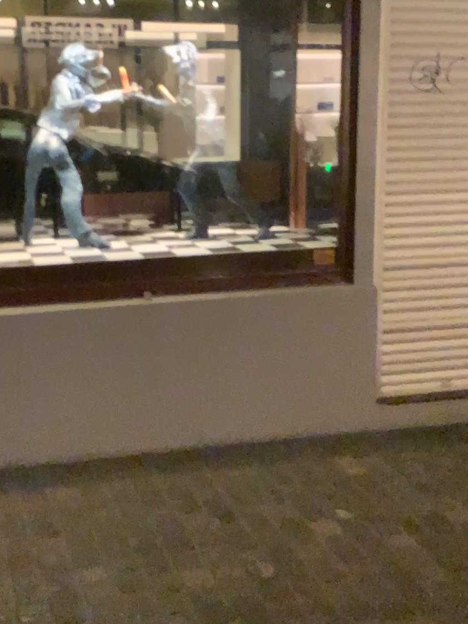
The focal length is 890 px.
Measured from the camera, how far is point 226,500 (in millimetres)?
3364

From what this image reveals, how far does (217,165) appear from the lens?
13.2 ft

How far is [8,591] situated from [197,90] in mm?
2201

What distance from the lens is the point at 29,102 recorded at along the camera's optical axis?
346cm

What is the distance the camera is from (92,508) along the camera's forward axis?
3.27 meters

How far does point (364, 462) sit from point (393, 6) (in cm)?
192

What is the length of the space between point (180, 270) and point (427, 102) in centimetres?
131

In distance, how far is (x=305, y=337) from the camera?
390 centimetres

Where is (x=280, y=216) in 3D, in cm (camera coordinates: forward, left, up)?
(459, -24, 50)

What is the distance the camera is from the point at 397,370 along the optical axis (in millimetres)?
4134

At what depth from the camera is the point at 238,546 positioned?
10.0 feet

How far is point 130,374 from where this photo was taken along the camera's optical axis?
368 centimetres

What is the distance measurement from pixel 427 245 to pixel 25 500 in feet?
6.72

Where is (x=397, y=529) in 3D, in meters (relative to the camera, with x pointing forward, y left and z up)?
(3.20, -0.57, -0.76)

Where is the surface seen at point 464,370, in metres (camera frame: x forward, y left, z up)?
(4.25, -1.08, -0.27)

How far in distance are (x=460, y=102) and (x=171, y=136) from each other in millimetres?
1292

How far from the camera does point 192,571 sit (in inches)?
114
